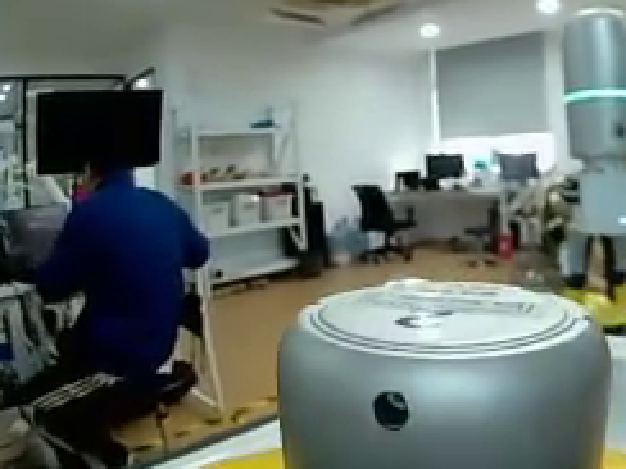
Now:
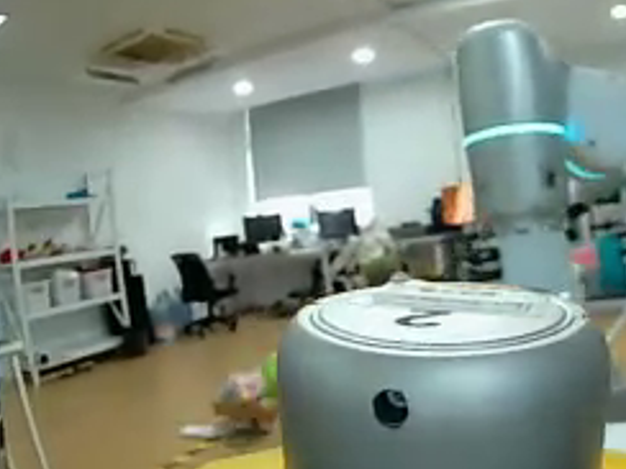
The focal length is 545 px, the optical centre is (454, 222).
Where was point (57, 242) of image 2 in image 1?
[240, 167]
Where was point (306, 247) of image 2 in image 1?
[486, 186]
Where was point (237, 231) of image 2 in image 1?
[419, 167]
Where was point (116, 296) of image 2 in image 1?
[295, 220]
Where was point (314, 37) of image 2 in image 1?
out of view
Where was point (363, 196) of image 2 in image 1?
[545, 141]
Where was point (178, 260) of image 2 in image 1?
[359, 190]
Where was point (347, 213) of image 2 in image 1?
[529, 157]
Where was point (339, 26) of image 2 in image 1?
out of view
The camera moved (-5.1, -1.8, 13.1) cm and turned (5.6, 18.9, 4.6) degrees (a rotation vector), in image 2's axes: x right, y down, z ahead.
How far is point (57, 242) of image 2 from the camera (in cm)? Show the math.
Match in image 1: (240, 167)
Lens distortion: too large to triangulate
Depth by eye ≈ 392.2 cm
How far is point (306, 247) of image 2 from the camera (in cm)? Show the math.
Match in image 1: (486, 186)
Lens distortion: small
With the camera's turn undone = (486, 186) rotated by (-5.6, -18.9, -4.6) degrees = (302, 244)
Disparity in x = 302 − 306 = -4 px, too small to triangulate
Depth by eye ≈ 534.4 cm
